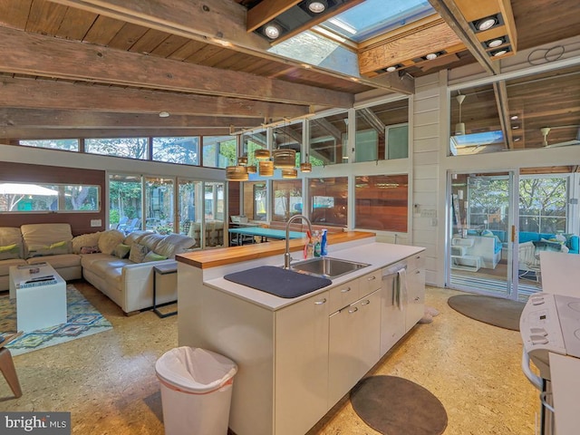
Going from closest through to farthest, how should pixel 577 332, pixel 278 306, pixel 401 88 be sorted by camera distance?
pixel 577 332 → pixel 278 306 → pixel 401 88

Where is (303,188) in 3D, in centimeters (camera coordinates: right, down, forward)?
(32, -72, 693)

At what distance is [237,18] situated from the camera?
2301mm

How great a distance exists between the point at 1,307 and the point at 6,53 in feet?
11.0

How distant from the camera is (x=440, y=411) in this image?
2.00m

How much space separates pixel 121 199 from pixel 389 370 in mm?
6741

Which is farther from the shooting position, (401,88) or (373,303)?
(401,88)

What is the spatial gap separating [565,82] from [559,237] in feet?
8.35

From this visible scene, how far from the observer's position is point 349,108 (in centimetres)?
564

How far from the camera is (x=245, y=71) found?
3.53 metres

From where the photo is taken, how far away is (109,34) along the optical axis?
2.46 meters

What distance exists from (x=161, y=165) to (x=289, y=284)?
664 centimetres

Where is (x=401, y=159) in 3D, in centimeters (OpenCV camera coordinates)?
(201, -106, 514)

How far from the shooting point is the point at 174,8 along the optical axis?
2.00 meters

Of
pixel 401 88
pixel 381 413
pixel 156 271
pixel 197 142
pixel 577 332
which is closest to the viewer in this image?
pixel 577 332

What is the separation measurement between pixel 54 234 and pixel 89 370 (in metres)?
4.31

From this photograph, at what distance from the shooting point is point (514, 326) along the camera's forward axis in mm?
3311

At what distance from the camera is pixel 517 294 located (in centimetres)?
427

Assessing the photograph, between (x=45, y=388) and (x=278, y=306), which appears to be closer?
(x=278, y=306)

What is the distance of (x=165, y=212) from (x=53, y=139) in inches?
109

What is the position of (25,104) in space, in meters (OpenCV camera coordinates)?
(-2.95, -1.26, 3.18)

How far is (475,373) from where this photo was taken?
2.44 m

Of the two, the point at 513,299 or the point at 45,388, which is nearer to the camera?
the point at 45,388
